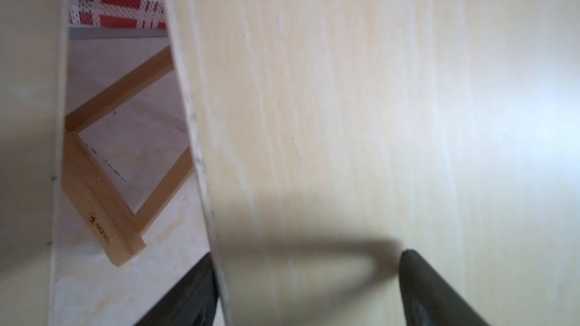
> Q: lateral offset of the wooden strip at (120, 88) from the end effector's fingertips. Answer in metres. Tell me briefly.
For the wooden strip at (120, 88): 0.217 m left.
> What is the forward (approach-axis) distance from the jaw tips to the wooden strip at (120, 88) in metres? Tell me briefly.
Roughly 0.205 m.
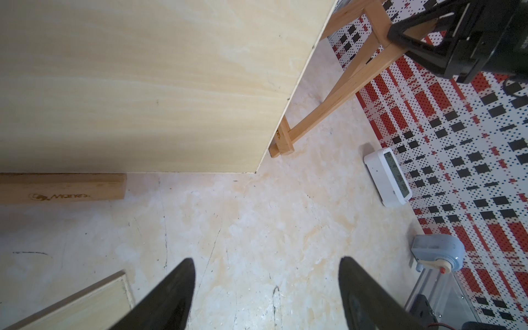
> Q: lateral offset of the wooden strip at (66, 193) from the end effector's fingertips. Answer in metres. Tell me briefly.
For the wooden strip at (66, 193): 0.174 m left.
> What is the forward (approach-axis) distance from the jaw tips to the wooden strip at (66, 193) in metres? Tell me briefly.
Roughly 0.070 m.
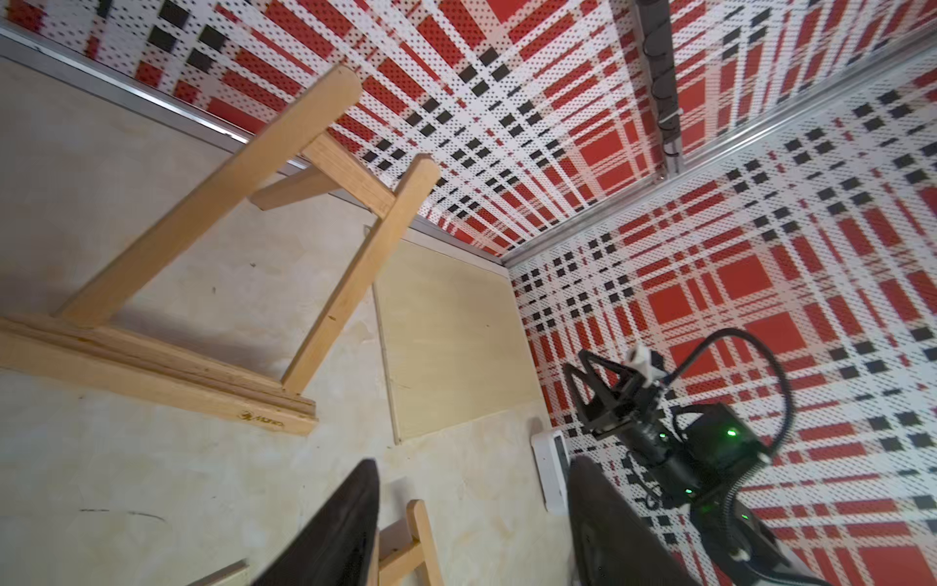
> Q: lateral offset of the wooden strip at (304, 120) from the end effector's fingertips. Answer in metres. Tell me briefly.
For the wooden strip at (304, 120): 0.096 m left.
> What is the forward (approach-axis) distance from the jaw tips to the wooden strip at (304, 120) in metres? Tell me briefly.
Roughly 0.146 m.
